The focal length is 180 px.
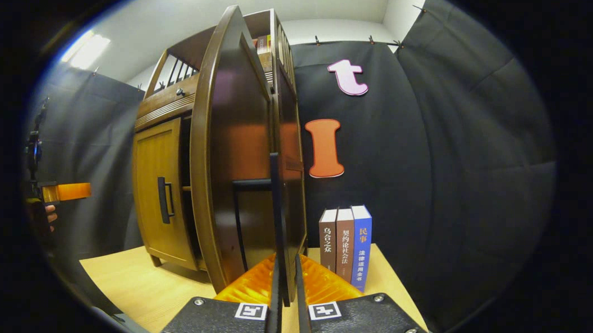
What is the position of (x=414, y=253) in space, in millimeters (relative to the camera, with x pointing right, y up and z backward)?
(658, -524, -713)

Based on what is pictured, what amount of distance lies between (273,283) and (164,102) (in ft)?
2.148

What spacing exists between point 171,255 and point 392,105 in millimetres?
1236

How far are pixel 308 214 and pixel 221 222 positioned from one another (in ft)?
2.591

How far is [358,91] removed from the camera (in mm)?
847

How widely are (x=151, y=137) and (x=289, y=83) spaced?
521mm

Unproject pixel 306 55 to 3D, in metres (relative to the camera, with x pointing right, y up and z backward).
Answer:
(0.075, 0.800, -0.931)

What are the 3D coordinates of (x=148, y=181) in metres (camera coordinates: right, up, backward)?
(-0.486, -0.051, -0.444)

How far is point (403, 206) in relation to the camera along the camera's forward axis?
2.516 feet

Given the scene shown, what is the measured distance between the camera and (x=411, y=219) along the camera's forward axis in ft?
2.450

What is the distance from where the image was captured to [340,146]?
849 mm

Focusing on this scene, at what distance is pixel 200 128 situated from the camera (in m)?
0.100

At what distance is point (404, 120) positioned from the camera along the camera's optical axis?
79.2 cm

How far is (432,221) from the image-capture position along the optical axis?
70.7 centimetres

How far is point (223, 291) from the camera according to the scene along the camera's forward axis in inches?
2.81

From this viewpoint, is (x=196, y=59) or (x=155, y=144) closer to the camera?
(x=155, y=144)

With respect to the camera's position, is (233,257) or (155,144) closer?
(233,257)

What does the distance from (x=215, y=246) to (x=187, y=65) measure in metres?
1.212

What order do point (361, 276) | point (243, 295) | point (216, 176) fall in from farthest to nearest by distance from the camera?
point (361, 276) → point (216, 176) → point (243, 295)

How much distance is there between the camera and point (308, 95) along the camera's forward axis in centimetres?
89.4

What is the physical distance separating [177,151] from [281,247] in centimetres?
46.8

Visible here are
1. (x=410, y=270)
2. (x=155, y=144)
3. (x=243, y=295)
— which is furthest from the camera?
(x=410, y=270)

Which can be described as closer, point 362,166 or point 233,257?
point 233,257
